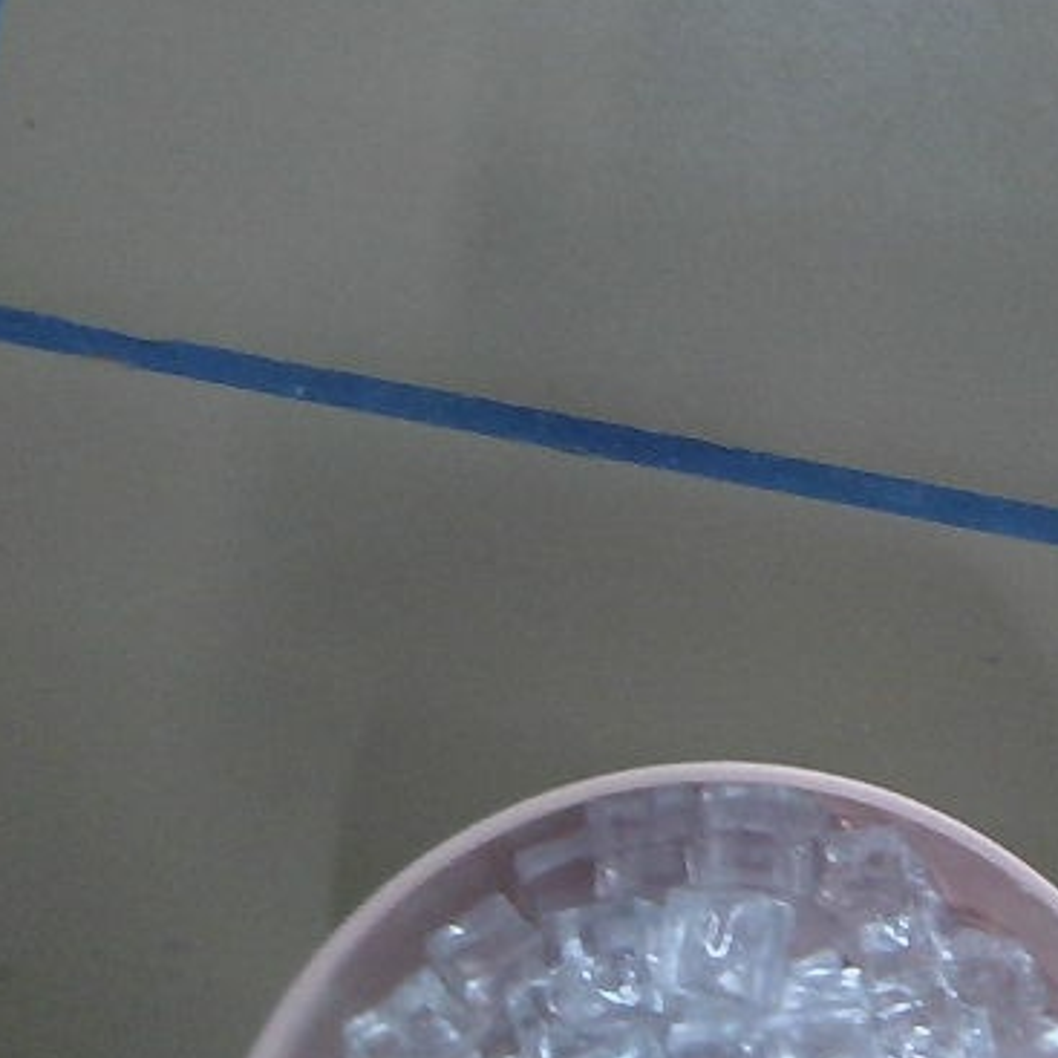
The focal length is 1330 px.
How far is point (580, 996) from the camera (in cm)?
29.3
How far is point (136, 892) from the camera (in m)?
0.357
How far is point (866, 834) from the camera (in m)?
0.305
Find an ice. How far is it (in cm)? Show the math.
Pixel: (722, 938)
Opposite edges: (661, 942), (785, 952)
Apparent size = sqrt((785 - 661)^2 + (952 - 942)^2) = 124 px
Physical size: about 2.7 cm
Distance = focal length * physical size / apparent size = 1330 * 2.7 / 124 = 29.0 cm
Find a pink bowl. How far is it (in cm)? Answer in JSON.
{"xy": [376, 947], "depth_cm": 28.5}
